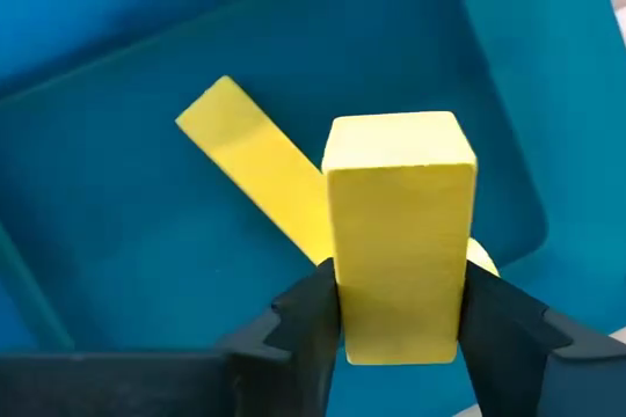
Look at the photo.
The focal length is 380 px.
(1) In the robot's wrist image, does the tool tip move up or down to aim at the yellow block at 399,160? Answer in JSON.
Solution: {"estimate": "up"}
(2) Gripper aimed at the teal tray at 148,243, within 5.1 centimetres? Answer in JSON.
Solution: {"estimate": false}
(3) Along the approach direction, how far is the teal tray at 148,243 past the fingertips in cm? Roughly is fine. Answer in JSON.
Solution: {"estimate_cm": 6}
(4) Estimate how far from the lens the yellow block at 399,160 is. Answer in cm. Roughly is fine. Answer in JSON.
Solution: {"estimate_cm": 7}
